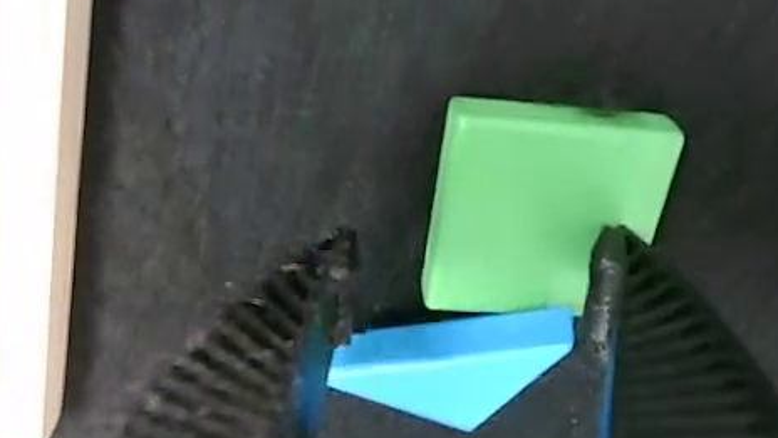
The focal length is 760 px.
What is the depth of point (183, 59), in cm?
11.4
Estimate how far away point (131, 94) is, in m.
0.12
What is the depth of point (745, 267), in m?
0.13
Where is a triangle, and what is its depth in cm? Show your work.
Location: (451, 365)
Edge pixels: (334, 389), (554, 364)
Size in pixels = √((554 − 334)² + (389 − 364)²) = 221 px
Physical size ≈ 3.8 cm
Depth = focal length × physical size / size in pixels = 760 × 3.8 / 221 = 13.1 cm
